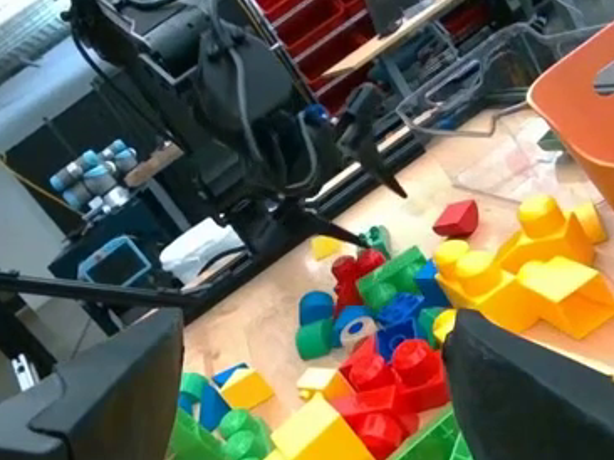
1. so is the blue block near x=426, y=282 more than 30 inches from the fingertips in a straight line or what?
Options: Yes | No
No
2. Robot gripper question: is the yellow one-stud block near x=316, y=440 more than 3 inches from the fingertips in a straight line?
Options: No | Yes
Yes
